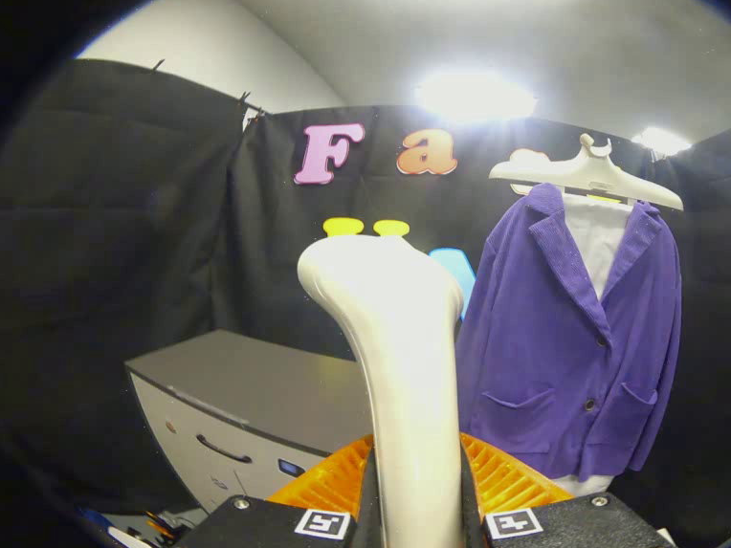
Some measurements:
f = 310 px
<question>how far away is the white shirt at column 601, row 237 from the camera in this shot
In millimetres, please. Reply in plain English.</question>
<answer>The distance from the camera to the white shirt at column 601, row 237 is 405mm.</answer>
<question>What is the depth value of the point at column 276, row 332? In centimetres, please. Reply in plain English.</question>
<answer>The point at column 276, row 332 has a depth from the camera of 112.6cm.</answer>
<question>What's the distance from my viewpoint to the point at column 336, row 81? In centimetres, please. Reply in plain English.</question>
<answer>From where the picture was taken, the point at column 336, row 81 is about 243.6cm away.</answer>
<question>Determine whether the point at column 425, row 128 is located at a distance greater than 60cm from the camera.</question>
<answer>Yes.</answer>
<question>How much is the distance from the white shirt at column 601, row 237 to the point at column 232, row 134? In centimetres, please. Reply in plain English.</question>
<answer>The distance separating the white shirt at column 601, row 237 and the point at column 232, row 134 is roughly 139.3cm.</answer>
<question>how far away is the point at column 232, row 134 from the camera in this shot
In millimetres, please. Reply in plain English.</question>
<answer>Seen from the camera, the point at column 232, row 134 lies at a depth of 1166mm.</answer>
